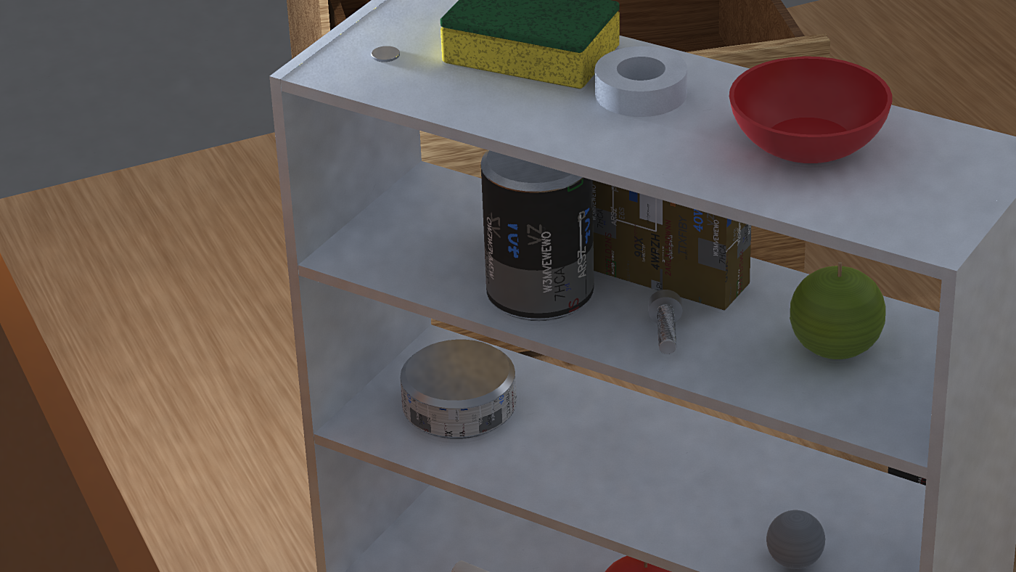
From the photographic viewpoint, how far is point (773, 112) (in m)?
1.627

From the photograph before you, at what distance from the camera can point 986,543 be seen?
1.710 metres

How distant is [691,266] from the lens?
5.629ft

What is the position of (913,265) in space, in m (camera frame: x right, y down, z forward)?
(0.240, -0.012, 1.500)

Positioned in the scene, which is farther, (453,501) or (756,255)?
(756,255)

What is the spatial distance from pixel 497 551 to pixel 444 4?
0.453 meters

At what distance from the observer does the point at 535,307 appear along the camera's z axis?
1707mm

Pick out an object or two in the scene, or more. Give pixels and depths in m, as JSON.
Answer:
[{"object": "can", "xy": [458, 388], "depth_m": 1.850}, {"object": "coin", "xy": [385, 54], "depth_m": 1.721}]

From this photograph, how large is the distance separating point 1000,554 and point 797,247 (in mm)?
512

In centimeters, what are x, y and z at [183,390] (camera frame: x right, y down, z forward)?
(-28.0, 9.1, 218.6)

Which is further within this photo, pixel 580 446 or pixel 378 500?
pixel 378 500

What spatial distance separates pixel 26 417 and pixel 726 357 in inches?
17.98

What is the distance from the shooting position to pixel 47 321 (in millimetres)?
2280

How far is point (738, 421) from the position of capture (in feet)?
6.974

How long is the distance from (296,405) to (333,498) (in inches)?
10.05

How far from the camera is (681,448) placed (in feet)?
6.034

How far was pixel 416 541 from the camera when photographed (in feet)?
6.544

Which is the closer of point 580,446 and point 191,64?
point 580,446
